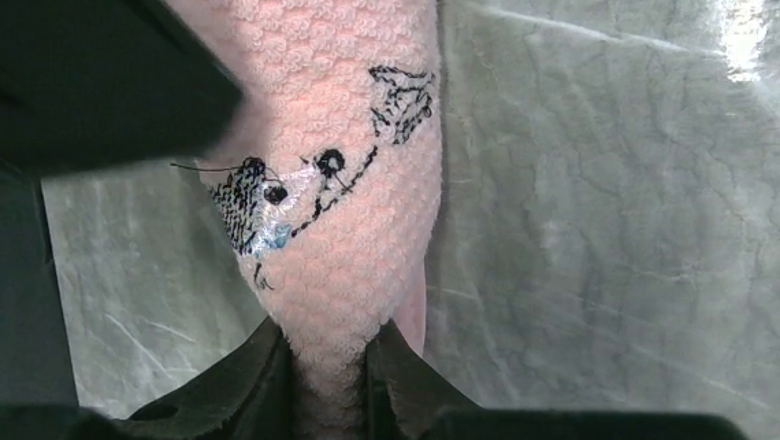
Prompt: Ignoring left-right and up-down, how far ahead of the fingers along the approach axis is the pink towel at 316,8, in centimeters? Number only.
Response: 1.8

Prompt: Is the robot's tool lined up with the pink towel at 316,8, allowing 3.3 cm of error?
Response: no

